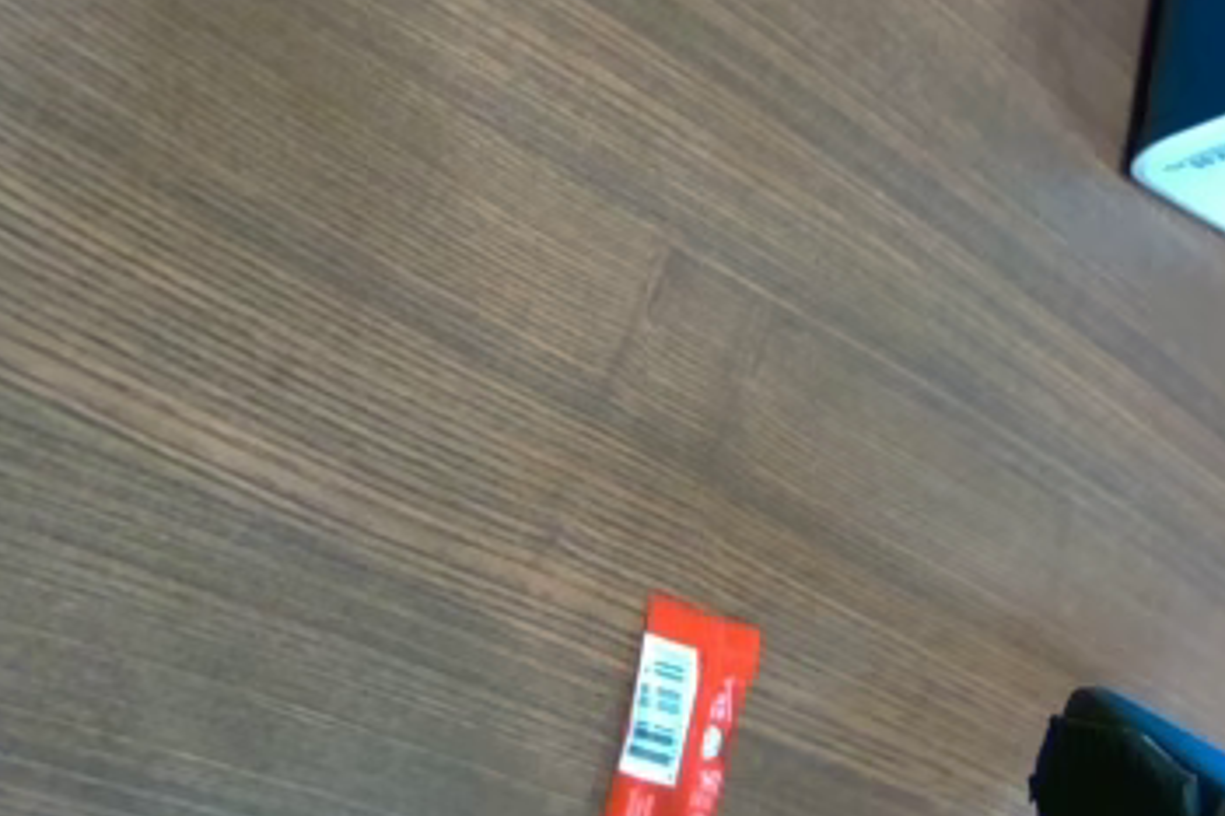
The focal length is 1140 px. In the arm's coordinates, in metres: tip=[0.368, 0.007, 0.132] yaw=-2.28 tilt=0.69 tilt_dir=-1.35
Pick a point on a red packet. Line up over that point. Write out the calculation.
Red packet: pixel (701, 649)
Going straight down, the gripper lands at: (151, 572)
Gap right in the picture: about 0.135 m
Gap up in the picture: about -0.024 m
Picture right, in the arm's axes = (cos(yaw), sin(yaw)) = (cos(-2.28), sin(-2.28)) = (-0.651, -0.759)
Picture up, in the arm's axes = (-sin(yaw), cos(yaw)) = (0.759, -0.651)
Move = gap right * picture right + gap up * picture up = 0.135 * (-0.651, -0.759) + (-0.024) * (0.759, -0.651) = (-0.106, -0.087) m
Target = tip + move = (0.368, 0.007) + (-0.106, -0.087) = (0.262, -0.080) m
Length of the move = sqrt((-0.106)^2 + (-0.087)^2) = 0.137 m
Lined up before the move (within 0.02 m)? 0.137 >= 0.02, so no
